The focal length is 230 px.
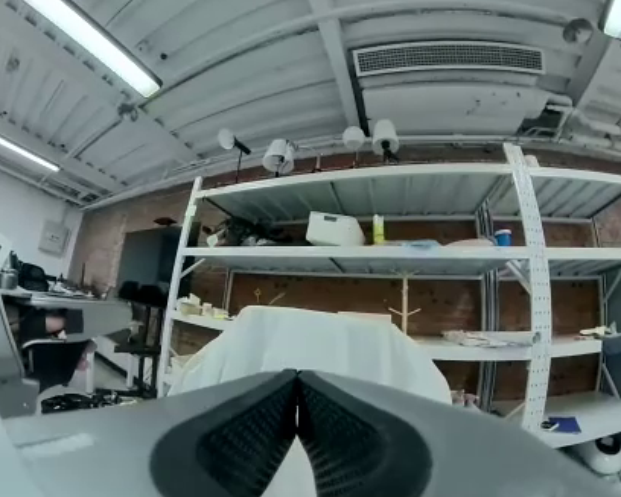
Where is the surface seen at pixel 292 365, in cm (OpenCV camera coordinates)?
(-2.4, 16.9, 30.7)

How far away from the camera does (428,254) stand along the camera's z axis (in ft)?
3.034

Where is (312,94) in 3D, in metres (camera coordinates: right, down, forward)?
(0.030, -1.313, 1.770)

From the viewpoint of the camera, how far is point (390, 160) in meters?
1.218

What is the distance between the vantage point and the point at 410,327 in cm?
143.1

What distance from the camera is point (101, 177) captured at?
2.943 m

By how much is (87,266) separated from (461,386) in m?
5.262

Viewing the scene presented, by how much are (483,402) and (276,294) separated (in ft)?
5.389

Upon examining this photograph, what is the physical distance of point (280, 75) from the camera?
5.226ft

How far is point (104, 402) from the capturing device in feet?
4.112

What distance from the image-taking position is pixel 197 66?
57.59 inches

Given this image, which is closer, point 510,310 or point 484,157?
point 510,310

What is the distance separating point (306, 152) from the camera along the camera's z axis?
2.041 metres

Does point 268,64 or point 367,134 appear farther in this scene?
point 367,134

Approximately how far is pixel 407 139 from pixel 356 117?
438 millimetres

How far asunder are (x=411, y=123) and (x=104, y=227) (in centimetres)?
460.0

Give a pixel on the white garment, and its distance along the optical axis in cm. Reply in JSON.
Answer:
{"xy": [306, 345], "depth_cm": 31.3}

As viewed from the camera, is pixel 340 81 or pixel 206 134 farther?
pixel 206 134
